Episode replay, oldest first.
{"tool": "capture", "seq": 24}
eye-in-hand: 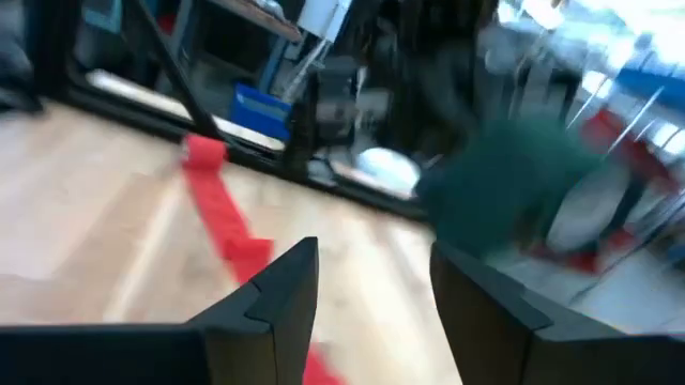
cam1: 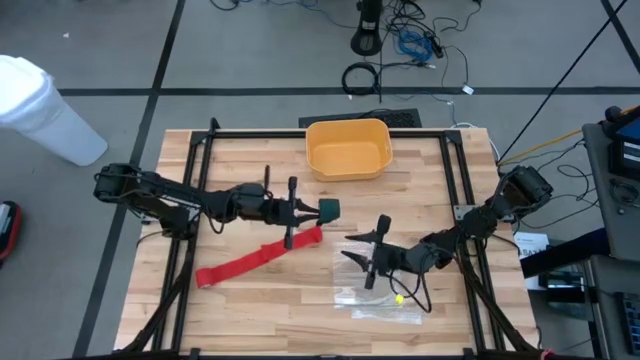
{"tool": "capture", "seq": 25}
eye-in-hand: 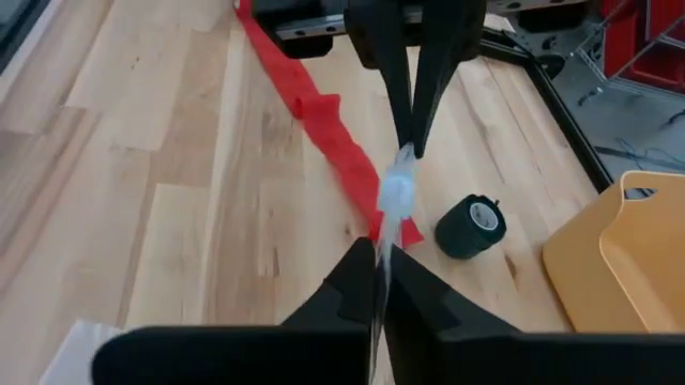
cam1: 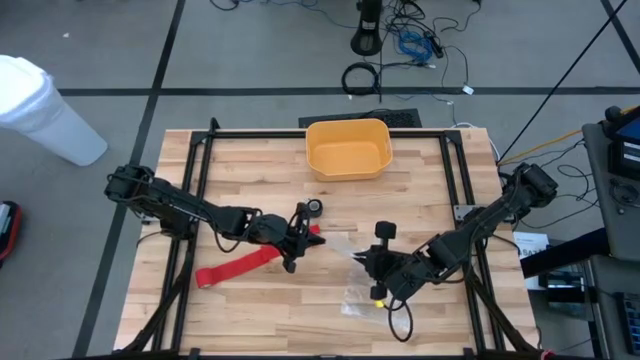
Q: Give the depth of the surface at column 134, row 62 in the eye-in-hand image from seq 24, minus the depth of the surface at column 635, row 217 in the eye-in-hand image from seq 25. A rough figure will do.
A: 1577 millimeters.
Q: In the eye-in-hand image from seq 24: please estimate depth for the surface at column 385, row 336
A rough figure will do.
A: 378 millimeters.
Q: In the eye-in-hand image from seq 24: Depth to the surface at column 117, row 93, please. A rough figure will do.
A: 535 millimeters.
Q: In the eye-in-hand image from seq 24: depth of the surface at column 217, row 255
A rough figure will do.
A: 365 millimeters.
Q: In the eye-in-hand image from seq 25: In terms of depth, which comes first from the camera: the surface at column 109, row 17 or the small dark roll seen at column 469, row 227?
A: The small dark roll seen at column 469, row 227.
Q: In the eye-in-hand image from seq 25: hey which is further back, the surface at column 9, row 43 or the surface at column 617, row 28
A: The surface at column 617, row 28.
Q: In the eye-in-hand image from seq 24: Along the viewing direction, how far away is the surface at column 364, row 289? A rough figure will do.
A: 433 millimeters.
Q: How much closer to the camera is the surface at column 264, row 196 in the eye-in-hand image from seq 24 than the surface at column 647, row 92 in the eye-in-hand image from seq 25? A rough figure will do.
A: 2052 millimeters.
